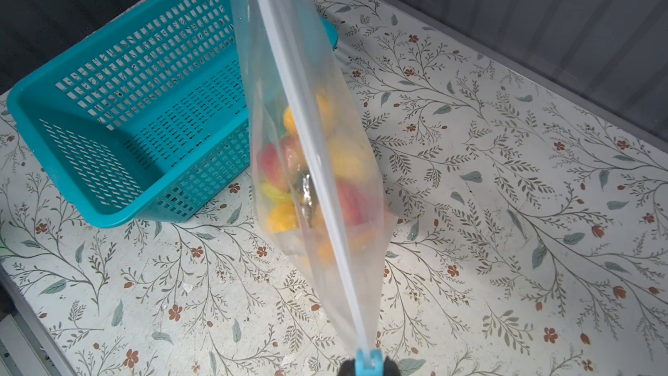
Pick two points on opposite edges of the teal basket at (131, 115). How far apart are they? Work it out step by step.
Actual size ≈ 25.9 cm
Edges: (105, 26), (213, 195)
Size in the image = √((213 − 105)² + (195 − 26)²) = 201 px
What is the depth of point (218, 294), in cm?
35.8
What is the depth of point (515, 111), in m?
0.44
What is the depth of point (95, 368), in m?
0.33
